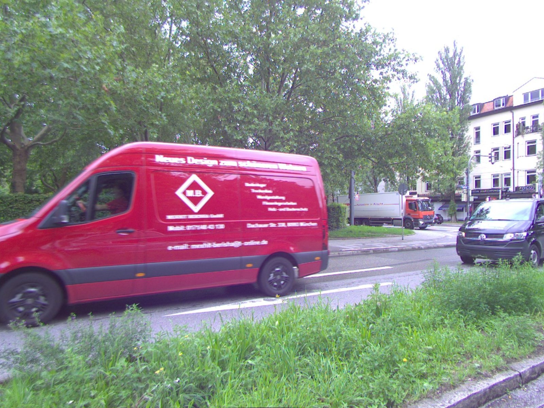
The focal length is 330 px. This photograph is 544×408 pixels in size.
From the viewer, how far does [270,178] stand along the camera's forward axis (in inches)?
239

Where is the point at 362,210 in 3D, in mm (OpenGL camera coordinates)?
(10089, -762, -37413)

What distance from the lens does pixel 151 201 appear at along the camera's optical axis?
5.34 metres

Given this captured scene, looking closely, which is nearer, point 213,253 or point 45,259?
point 45,259

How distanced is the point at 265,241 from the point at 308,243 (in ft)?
2.96

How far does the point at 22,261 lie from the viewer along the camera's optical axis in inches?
172

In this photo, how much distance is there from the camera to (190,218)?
5.26 m

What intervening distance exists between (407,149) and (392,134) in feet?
6.16

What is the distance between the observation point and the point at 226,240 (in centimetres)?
550

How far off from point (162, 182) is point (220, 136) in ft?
35.8

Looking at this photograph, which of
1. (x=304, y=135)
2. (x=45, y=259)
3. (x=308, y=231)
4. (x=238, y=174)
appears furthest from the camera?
(x=304, y=135)

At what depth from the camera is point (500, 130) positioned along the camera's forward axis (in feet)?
184

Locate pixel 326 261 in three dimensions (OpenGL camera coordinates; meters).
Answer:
(1.04, -1.07, -6.45)

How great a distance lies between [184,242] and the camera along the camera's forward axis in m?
5.19

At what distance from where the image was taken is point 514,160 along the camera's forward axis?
2100 inches

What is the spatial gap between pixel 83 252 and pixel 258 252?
8.67 feet

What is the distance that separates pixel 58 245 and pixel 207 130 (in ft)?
43.1

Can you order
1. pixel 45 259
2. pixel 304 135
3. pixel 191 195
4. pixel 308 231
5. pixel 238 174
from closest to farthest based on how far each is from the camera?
pixel 45 259, pixel 191 195, pixel 238 174, pixel 308 231, pixel 304 135

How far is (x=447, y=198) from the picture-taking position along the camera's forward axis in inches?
2516

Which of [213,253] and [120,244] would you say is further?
[213,253]

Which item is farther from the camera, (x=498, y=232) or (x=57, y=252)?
(x=498, y=232)

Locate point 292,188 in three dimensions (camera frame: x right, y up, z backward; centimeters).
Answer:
(37, 28, -622)

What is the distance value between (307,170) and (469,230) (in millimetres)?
6920
